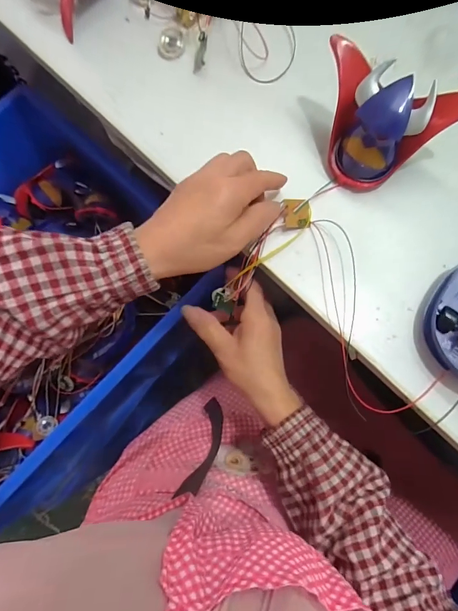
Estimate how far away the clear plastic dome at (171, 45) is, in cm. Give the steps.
Edge pixels: (170, 25), (170, 60)
Actual size ≈ 3.5 cm
Apparent size = 60 − 25 = 35 px
Focal length ≈ 360 px
Distance from the camera = focal length × actual size / apparent size = 360 × 3.5 / 35 = 36.0 cm
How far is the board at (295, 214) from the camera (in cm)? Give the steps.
Edge pixels: (296, 199), (296, 229)
Actual size ≈ 2.7 cm
Apparent size = 229 − 199 = 30 px
Distance from the camera = focal length × actual size / apparent size = 360 × 2.7 / 30 = 32.4 cm
